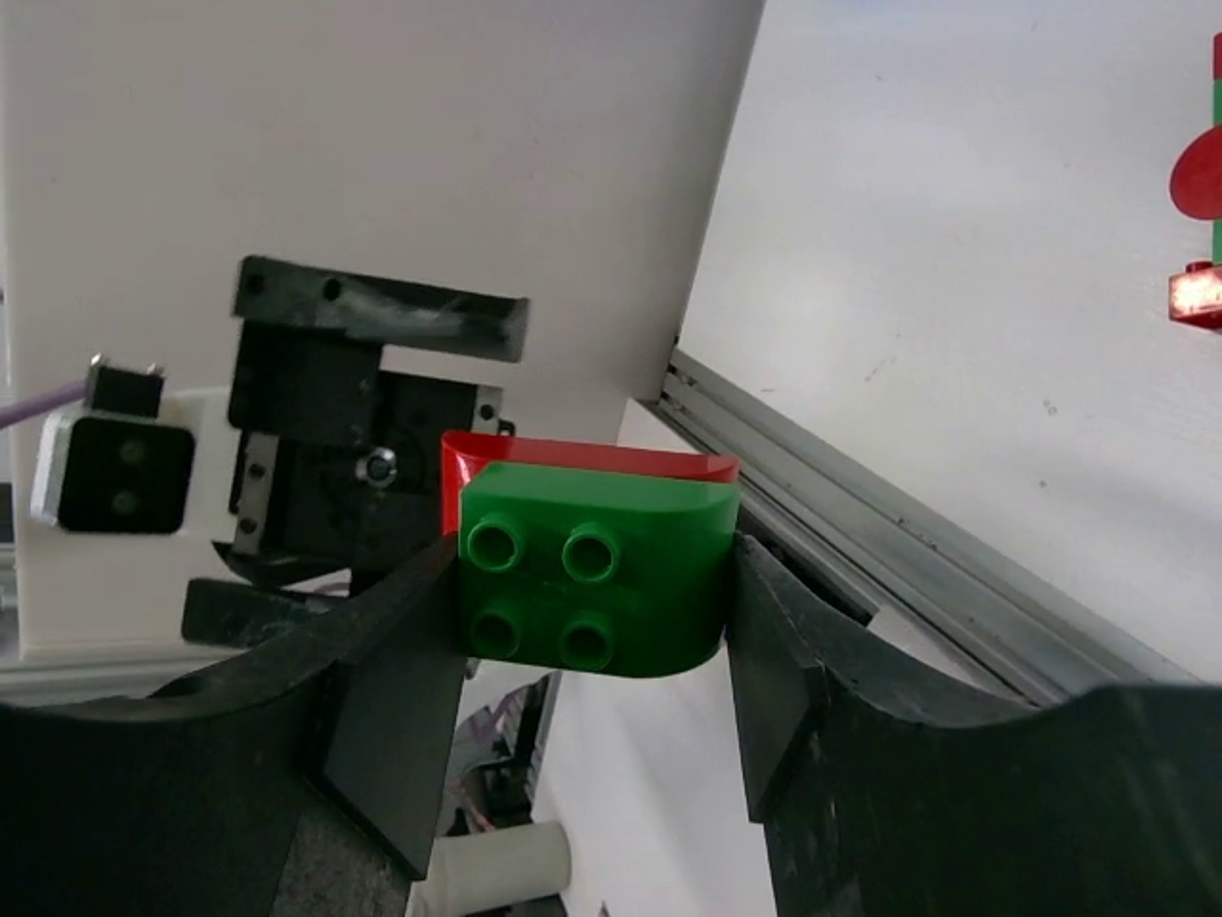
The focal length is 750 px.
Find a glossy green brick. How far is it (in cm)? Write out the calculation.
Position in the image: (592, 568)
Opposite edges: (584, 669), (603, 471)
Size in pixels = √((603 − 584)² + (669 − 471)²) = 199 px
Physical size ≈ 3.4 cm
Distance = focal length × physical size / size in pixels = 750 × 3.4 / 199 = 12.8 cm
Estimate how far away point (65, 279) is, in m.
0.563
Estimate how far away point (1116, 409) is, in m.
0.358
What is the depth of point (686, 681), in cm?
68.9
